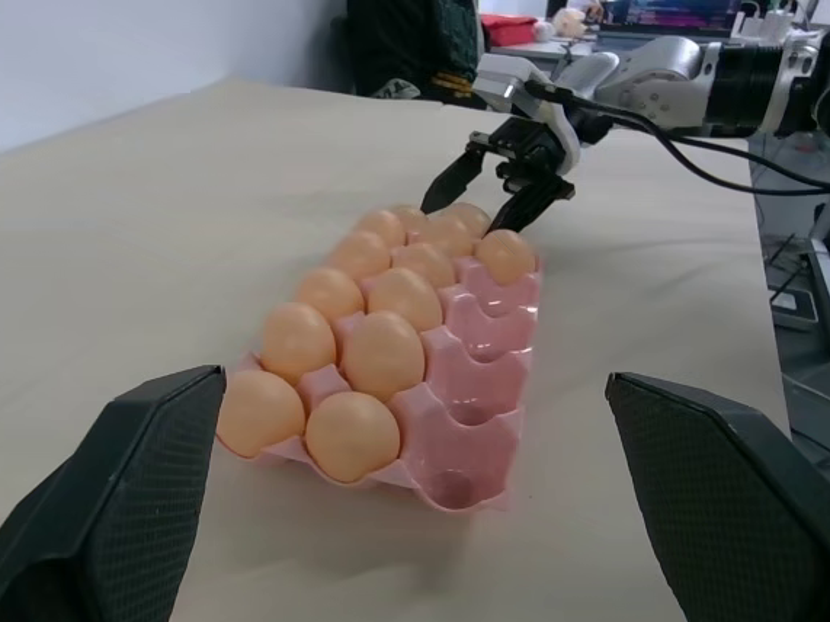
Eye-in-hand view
(1) Check whether the width of the front-row egg at (384, 355) is under 50 mm. Yes or no?
Solution: Yes
(2) What's the camera's distance to the front-row egg at (384, 355) (mm)?
Solution: 264
